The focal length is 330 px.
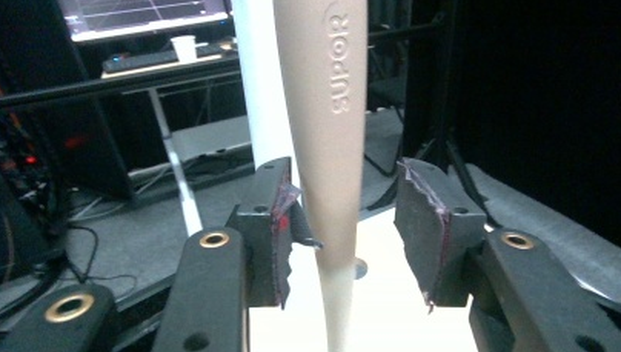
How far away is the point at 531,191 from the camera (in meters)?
1.43

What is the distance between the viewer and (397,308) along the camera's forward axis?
44.9cm

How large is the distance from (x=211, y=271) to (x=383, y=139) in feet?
7.33

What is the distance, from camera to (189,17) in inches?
53.09

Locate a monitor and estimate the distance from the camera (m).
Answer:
[145, 11], 1.284 m

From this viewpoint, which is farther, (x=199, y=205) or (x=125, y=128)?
(x=125, y=128)

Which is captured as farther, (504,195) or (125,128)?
(125,128)

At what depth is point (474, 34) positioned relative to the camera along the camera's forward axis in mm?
1427

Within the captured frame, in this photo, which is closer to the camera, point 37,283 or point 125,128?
point 37,283

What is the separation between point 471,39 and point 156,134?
66.99 inches

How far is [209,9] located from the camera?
1.36m

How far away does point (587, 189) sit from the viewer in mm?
1226

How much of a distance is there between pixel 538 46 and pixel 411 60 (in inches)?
18.32

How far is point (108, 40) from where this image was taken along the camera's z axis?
4.185ft

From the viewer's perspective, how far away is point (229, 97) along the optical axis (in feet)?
5.72

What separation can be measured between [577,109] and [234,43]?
132.8 centimetres

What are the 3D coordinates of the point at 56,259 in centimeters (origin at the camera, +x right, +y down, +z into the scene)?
(-106.2, 34.7, 139.8)

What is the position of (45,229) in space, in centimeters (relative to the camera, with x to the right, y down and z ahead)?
(-112.9, 22.9, 142.5)
